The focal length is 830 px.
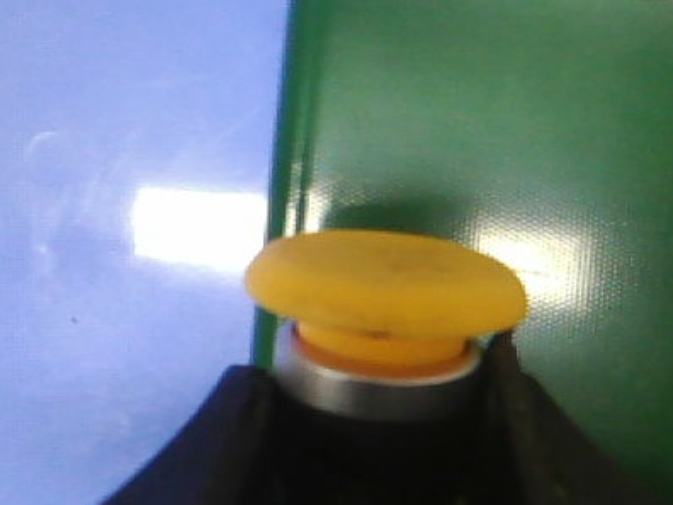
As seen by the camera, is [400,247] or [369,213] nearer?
[400,247]

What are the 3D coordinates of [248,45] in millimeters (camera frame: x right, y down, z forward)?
(-25, -60, 241)

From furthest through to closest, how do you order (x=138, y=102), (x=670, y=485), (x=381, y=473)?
(x=138, y=102) > (x=670, y=485) > (x=381, y=473)

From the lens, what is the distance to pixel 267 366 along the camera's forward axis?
181 millimetres

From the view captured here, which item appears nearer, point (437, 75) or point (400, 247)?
point (400, 247)

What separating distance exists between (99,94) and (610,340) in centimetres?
16.0

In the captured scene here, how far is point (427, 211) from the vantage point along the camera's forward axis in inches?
6.74

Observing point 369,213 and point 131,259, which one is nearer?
point 369,213

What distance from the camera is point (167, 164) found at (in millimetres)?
244

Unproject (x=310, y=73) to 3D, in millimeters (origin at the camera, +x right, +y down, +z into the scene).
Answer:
(-5, -37, 173)

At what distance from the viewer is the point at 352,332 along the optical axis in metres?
0.113

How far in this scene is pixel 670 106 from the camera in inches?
6.55

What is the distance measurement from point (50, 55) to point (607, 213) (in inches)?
6.54

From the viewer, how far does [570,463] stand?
9.3 cm

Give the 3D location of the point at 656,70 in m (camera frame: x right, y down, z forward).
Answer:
(0.065, -0.037, 0.166)

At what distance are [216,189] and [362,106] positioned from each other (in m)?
0.082

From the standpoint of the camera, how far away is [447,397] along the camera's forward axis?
0.111 meters

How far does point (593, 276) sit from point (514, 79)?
4.4 cm

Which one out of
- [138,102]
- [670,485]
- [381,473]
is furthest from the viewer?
[138,102]

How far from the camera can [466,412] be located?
0.377 ft

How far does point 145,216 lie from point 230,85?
0.148 ft

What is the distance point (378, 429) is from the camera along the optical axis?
0.362 feet

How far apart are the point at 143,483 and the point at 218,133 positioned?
6.48 inches
